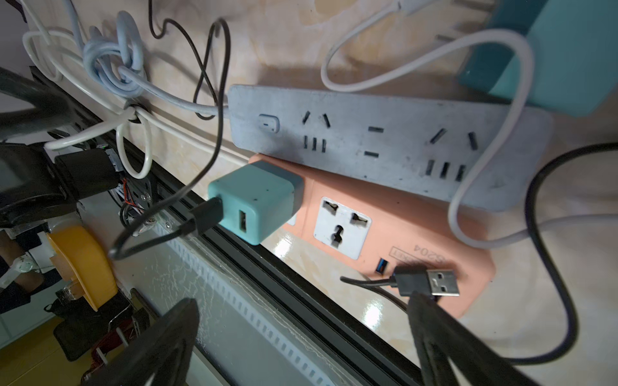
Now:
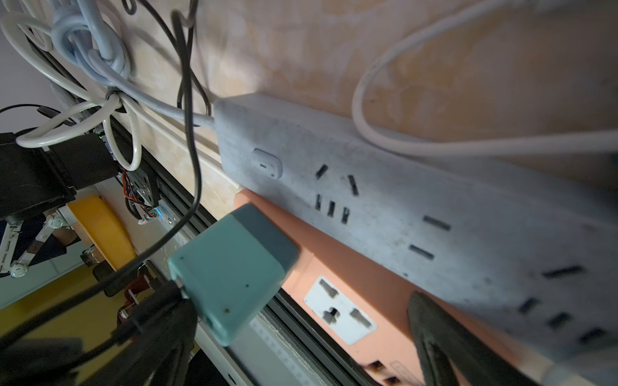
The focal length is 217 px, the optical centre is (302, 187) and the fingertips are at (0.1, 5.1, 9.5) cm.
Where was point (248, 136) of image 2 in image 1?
[254, 107]
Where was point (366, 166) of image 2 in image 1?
[333, 104]
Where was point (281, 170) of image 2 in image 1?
[279, 125]
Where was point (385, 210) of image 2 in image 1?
[347, 131]
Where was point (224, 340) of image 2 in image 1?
[254, 229]
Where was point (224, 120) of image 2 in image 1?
[236, 99]
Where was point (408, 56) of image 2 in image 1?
[353, 42]
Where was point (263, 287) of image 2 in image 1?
[280, 195]
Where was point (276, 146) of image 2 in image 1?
[275, 108]
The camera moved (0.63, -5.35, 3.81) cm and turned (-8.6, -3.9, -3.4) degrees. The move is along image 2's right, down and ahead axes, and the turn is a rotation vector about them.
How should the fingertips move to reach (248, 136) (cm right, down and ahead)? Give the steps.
In image 1: (254, 107)
Lens distortion: small, but non-square pixels can throw off triangulation
Depth ≈ 10.5 cm
Right of the camera ≈ -2.6 cm
Down from the camera ≈ -2.3 cm
From the fingertips = (right, down, depth) − fingertips = (-2.6, -2.3, 10.5) − (0.1, 5.1, 9.5) = (-2.7, -7.4, 1.0) cm
Between the fingers? no
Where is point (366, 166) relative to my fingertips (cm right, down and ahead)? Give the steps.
In image 1: (333, 104)
Lens distortion: small, but non-square pixels can throw off triangulation
Depth ≈ 7.5 cm
Right of the camera = (x − centre x) × depth ÷ focal length = (366 − 302) × 7.5 ÷ 217 = 2.2 cm
Down from the camera = (y − centre y) × depth ÷ focal length = (166 − 187) × 7.5 ÷ 217 = -0.7 cm
From the fingertips = (right, down, depth) − fingertips = (2.2, -0.7, 7.5) − (0.1, 5.1, 9.5) = (2.1, -5.8, -2.0) cm
Between the fingers? no
